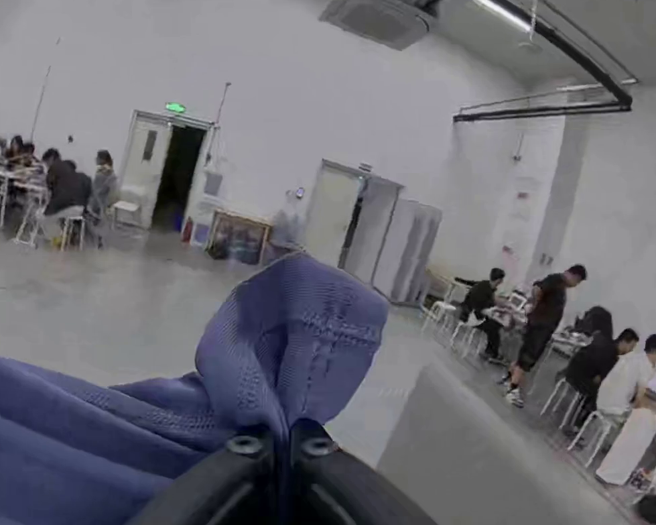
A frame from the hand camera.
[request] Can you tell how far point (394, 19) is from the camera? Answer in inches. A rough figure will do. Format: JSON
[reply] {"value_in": 125}
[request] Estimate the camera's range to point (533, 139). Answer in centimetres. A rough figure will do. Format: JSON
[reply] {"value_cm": 714}
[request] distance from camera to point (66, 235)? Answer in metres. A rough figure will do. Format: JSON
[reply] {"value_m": 3.93}
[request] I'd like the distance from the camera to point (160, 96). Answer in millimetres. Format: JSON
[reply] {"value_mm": 5714}
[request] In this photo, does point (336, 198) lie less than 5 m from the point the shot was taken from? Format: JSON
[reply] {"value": false}
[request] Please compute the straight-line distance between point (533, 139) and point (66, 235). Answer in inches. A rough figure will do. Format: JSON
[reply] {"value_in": 336}
